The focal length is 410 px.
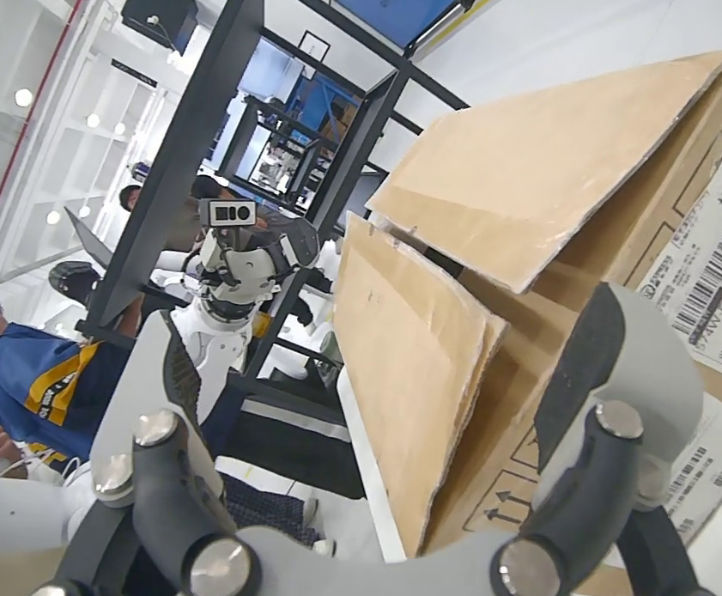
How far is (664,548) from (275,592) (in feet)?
0.215

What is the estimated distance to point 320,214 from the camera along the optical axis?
0.935 m

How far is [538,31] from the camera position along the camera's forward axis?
185.3cm

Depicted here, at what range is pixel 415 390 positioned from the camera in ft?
0.689

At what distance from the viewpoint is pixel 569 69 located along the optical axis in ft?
4.928

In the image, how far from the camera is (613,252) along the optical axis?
14.4 cm

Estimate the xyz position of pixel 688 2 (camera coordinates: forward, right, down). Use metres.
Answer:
(1.062, 1.005, -0.907)

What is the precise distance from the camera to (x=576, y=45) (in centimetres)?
153.5

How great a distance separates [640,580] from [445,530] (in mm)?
113

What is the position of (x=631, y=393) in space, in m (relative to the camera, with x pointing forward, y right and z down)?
(0.071, 0.049, 0.018)

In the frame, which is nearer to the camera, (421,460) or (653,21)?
(421,460)

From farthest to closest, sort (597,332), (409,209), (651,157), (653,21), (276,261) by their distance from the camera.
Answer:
(653,21)
(276,261)
(409,209)
(651,157)
(597,332)

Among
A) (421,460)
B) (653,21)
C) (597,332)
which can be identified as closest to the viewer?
(597,332)

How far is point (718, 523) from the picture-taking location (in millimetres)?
205

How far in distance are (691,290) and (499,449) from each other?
0.323 ft

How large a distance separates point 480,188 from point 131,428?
7.93 inches

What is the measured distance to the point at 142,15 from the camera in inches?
121.96

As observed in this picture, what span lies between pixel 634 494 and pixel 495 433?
0.348ft

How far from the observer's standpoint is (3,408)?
88.8 cm

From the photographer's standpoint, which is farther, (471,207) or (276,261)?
(276,261)

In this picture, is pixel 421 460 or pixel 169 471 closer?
pixel 169 471

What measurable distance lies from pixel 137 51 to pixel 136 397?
202.07 inches

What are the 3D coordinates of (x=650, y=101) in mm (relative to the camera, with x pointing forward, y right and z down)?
(144, 113, -76)
